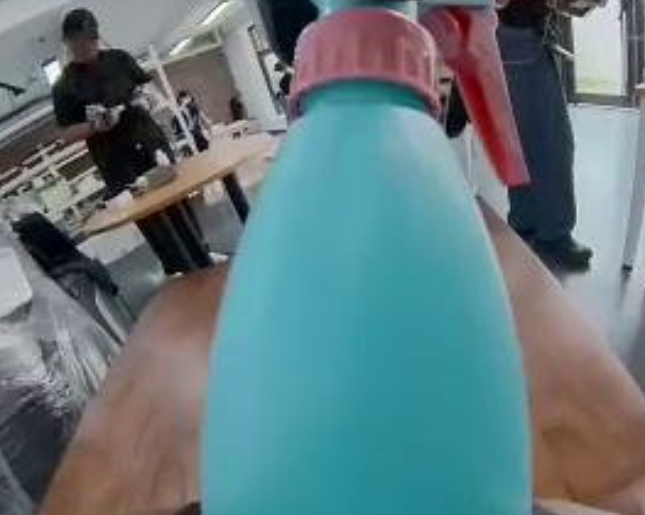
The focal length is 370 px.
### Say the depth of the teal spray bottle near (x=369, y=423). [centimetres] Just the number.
4.8

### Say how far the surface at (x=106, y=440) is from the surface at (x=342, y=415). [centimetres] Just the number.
42.7

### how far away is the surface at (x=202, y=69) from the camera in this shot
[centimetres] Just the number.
503.3

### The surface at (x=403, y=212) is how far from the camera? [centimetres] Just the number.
5.9

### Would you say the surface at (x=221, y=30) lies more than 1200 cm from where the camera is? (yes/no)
no

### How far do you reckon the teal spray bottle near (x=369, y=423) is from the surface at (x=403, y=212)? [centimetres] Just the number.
3.3

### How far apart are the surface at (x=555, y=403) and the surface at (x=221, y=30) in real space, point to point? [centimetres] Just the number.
589.9

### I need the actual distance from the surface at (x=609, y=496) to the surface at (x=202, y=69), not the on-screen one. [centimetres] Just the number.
592.3

